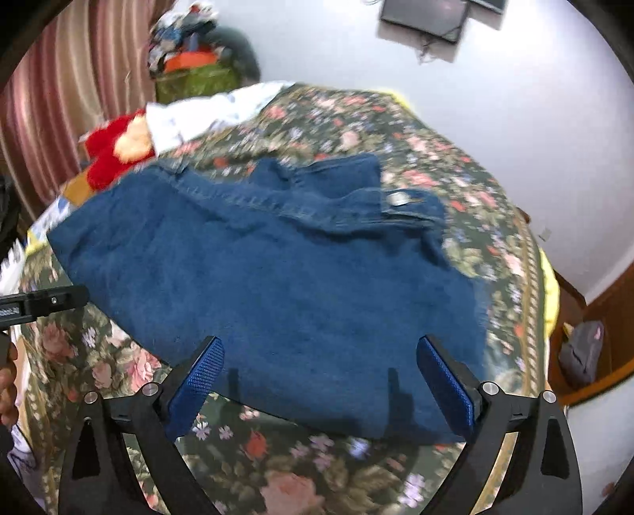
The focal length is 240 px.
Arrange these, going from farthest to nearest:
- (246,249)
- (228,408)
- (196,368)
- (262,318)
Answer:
(246,249) > (262,318) > (228,408) > (196,368)

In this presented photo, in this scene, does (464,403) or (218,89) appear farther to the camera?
(218,89)

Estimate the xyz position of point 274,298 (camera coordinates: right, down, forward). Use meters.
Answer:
(-0.042, 0.028, 0.222)

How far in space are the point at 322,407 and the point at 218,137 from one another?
501 mm

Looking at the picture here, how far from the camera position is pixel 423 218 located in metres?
0.21

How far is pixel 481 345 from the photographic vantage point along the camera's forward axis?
6.81 inches

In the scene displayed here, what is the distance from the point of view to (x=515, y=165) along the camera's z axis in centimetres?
95.9

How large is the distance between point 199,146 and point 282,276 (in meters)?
0.32

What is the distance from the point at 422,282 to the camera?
21.6 cm

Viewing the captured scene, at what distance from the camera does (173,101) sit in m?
1.06

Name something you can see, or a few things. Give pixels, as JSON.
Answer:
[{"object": "grey bag", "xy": [583, 352]}, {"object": "pink curtain", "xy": [71, 94]}]

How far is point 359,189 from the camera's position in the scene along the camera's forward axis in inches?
9.90

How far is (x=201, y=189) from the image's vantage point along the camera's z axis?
28.1cm

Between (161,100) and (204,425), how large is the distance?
1.81 meters

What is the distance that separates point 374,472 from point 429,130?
2.381 feet

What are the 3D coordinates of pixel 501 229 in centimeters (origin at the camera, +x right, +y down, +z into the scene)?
(32.6, -6.8, 34.7)

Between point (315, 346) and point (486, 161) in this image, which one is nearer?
point (315, 346)

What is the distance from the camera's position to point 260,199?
0.27 m
